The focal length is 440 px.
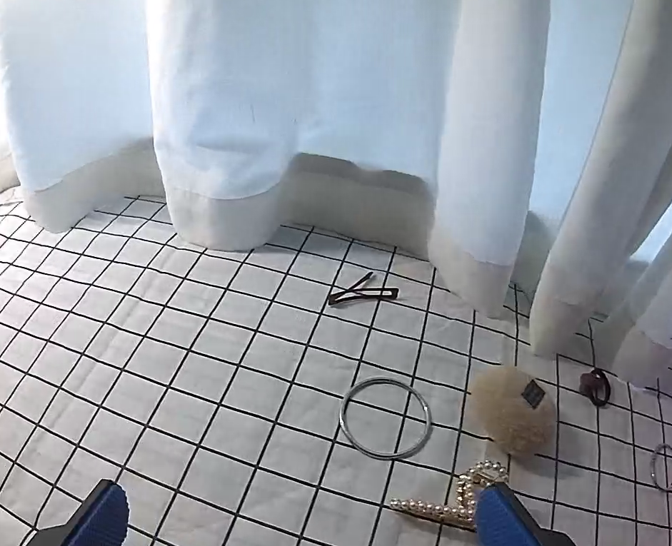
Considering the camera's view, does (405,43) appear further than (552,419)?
Yes

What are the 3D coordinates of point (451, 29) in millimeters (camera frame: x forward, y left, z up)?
(325, -99, 211)

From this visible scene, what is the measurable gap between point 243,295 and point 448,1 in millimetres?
327

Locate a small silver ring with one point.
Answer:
[665, 468]

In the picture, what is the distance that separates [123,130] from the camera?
0.463 metres

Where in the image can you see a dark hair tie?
[596, 386]

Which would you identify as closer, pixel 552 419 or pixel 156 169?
pixel 552 419

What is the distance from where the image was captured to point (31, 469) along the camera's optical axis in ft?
0.848

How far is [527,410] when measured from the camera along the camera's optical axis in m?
0.294

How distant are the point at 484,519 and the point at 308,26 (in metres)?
0.385

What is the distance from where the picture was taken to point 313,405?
33.1cm

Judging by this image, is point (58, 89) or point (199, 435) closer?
point (199, 435)

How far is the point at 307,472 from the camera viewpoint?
29.0 centimetres

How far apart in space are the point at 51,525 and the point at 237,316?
24.1 centimetres

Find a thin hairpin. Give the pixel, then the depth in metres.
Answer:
(362, 292), 0.425 metres

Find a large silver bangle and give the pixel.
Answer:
(385, 417)

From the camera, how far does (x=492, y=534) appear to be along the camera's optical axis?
91 mm

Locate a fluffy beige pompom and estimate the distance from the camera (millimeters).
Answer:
[514,410], 295 millimeters

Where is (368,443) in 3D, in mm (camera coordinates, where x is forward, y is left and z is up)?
(311, -25, -126)

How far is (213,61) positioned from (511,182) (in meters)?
0.251

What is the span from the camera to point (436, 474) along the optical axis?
0.296 m

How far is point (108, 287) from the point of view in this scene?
40.3cm

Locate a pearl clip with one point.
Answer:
(446, 513)
